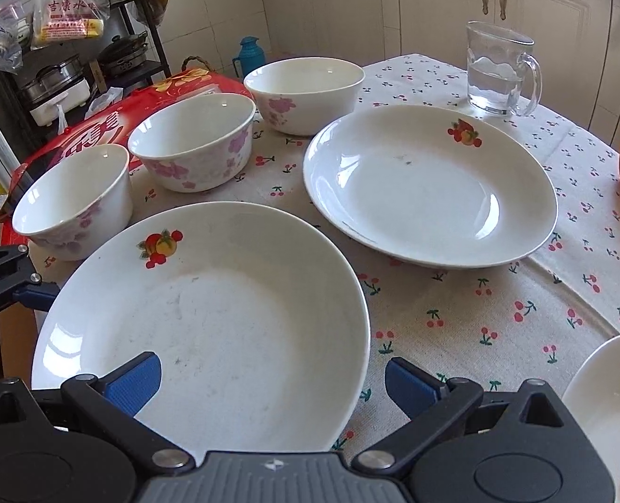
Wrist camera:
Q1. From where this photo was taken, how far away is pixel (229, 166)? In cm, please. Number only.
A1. 25.6

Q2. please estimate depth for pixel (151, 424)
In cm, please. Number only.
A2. 14.6

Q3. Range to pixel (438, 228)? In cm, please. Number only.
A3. 22.6

